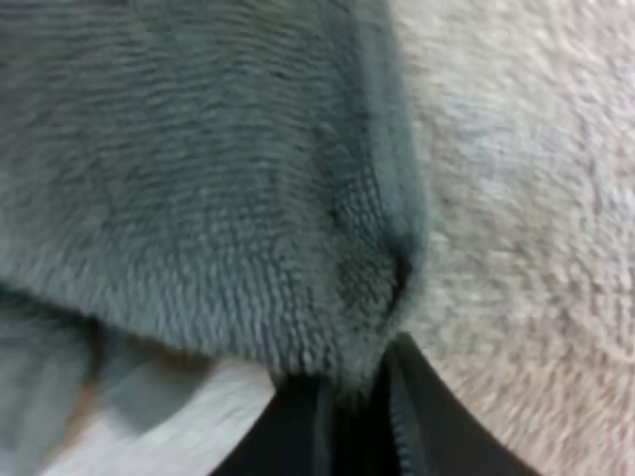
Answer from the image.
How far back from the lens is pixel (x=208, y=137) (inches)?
4.8 in.
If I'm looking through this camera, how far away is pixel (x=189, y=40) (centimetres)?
12.0 cm.
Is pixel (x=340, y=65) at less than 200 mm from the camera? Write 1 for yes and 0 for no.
1
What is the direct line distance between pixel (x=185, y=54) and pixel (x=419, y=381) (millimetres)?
78 mm.
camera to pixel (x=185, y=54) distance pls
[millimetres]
120 mm.
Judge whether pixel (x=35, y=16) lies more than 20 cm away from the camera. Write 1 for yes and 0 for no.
0
